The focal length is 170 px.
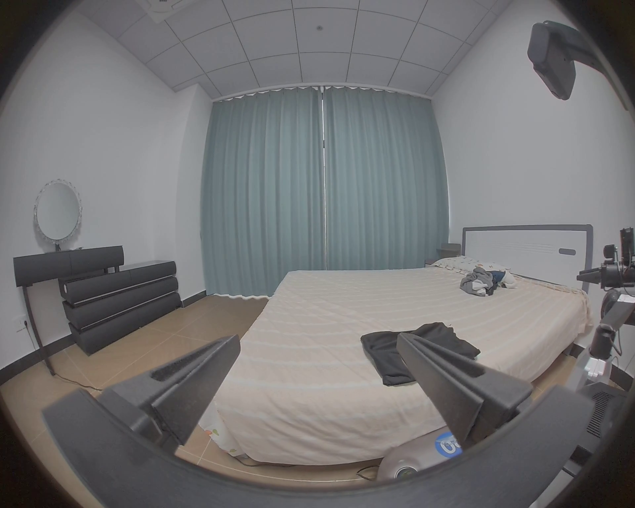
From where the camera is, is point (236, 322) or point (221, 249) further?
point (221, 249)

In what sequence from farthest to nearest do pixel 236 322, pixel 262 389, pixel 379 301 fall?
pixel 236 322 → pixel 379 301 → pixel 262 389

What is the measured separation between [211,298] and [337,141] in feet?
8.415

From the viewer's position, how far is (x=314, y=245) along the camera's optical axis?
201.1 cm

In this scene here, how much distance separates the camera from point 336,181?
6.341 ft

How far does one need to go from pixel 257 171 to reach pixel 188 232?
1.125 meters

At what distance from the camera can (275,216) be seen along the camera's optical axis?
1981mm

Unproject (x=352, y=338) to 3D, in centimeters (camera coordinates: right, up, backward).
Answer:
(11.3, -27.1, -50.9)

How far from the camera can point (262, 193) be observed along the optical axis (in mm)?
1953

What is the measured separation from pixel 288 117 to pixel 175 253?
2.154 meters

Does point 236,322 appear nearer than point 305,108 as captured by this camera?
Yes

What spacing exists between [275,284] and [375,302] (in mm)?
1491

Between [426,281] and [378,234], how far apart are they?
95.0cm

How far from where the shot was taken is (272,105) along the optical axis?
1838 mm

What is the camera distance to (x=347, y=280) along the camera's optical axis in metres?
1.303

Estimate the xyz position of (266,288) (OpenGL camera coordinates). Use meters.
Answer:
(-0.631, -0.434, -2.078)

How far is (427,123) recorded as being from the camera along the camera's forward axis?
1.790 metres

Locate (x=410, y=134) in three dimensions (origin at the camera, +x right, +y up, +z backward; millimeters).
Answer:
(1254, 1608, -1834)

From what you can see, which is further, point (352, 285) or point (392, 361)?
point (352, 285)

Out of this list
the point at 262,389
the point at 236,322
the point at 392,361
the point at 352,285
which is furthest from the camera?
the point at 236,322

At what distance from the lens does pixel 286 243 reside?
6.604ft

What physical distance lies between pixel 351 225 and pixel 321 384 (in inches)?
71.45

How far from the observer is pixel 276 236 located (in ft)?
6.581
